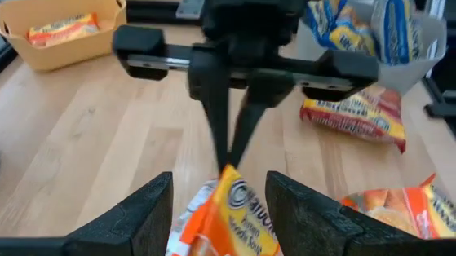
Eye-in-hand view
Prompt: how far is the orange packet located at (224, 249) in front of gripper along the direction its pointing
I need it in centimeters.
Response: 4 cm.

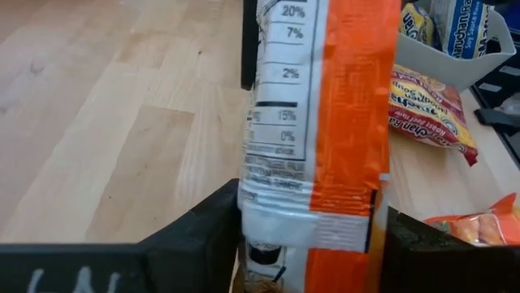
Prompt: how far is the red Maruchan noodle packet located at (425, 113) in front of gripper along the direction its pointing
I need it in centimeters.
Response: 16 cm.

